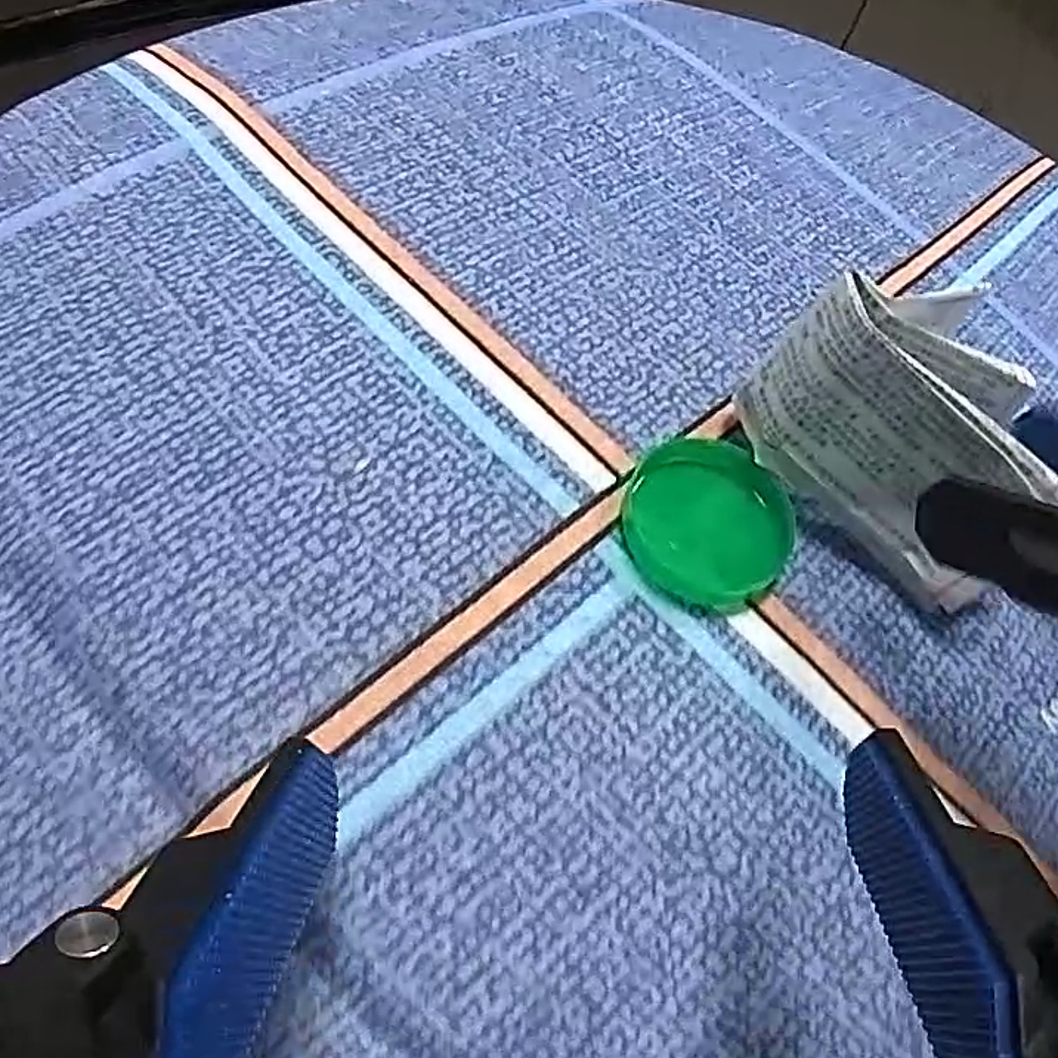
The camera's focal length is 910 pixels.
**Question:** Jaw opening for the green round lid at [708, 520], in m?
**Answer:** 0.040 m

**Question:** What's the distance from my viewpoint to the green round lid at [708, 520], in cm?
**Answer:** 19.7 cm

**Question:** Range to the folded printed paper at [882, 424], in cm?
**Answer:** 17.9 cm

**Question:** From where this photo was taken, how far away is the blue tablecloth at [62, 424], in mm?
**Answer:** 170 mm

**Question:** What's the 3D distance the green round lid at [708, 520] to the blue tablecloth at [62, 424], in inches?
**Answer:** 5.6 in

